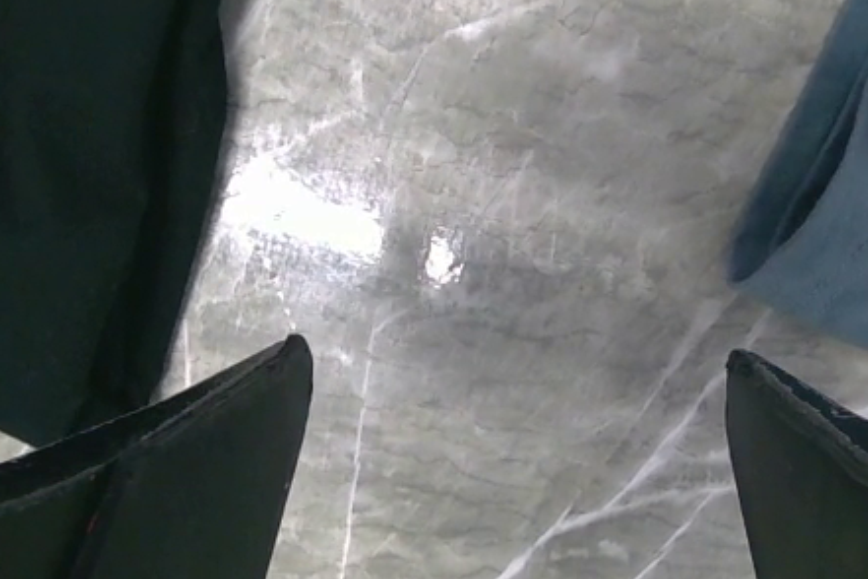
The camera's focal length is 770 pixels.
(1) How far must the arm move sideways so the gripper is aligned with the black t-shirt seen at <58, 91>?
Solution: 3.7in left
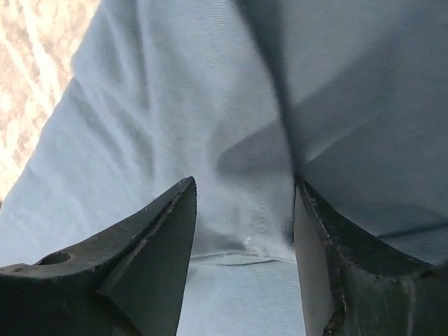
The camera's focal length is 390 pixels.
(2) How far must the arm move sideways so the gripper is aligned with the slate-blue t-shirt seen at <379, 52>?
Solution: 1.6in right
